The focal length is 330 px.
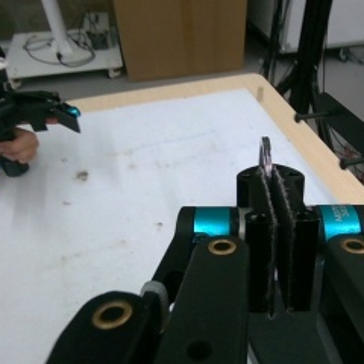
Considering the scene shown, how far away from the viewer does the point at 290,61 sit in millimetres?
2188

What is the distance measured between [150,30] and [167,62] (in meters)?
0.21

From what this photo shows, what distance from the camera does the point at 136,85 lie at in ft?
6.71

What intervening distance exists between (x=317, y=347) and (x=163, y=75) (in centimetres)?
198.0

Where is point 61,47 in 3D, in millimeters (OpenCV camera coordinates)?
(-752, -855, 2231)

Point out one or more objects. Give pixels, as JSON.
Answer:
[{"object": "thin metal ring", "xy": [264, 155]}]

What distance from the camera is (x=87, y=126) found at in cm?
61.6

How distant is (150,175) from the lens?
51.2 cm

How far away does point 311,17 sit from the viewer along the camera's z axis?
125.2 centimetres

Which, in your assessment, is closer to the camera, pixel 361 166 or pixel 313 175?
pixel 313 175

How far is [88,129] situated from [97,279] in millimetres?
304

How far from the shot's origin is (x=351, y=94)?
75.83 inches

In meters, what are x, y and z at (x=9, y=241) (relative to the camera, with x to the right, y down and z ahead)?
(-0.209, 0.074, 0.444)

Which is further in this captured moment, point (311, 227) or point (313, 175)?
point (313, 175)

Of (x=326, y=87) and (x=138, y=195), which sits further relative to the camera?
(x=326, y=87)

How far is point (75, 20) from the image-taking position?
7.820ft

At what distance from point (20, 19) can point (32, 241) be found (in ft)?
8.06

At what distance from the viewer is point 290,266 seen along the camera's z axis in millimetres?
78
